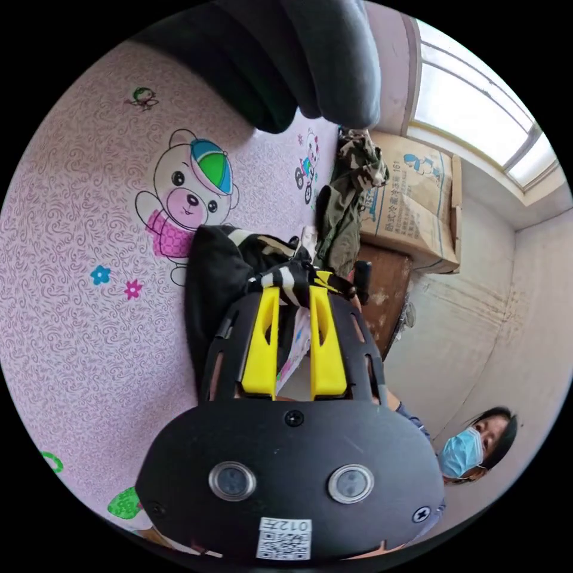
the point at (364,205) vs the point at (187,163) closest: the point at (187,163)
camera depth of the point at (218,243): 0.149 meters
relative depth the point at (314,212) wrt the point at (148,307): 0.374 meters
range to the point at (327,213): 0.503 meters
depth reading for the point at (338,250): 0.669 meters
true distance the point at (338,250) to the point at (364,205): 0.740 meters
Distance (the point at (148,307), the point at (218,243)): 0.093 meters
